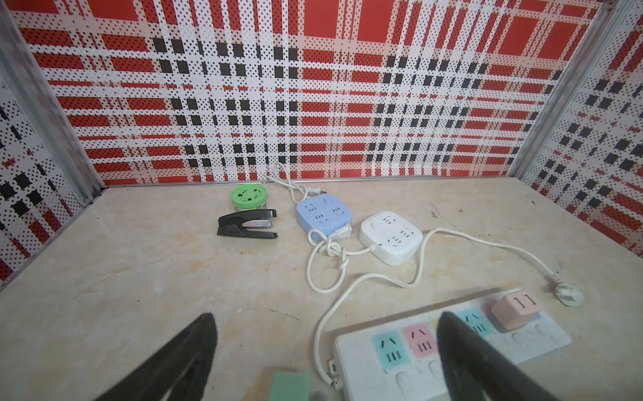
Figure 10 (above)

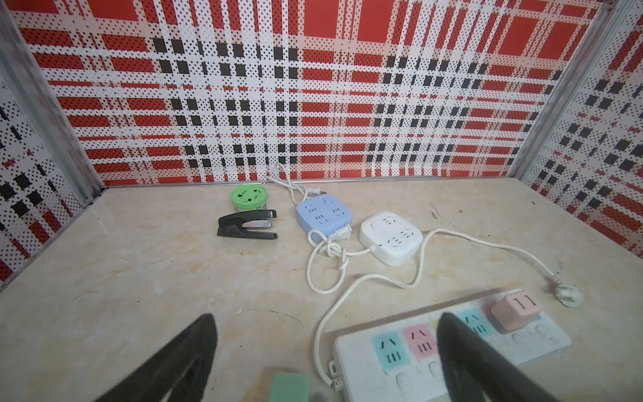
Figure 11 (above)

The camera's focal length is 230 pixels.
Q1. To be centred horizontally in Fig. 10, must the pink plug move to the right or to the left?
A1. Left.

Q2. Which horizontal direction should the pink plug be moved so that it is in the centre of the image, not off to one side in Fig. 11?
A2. Left.

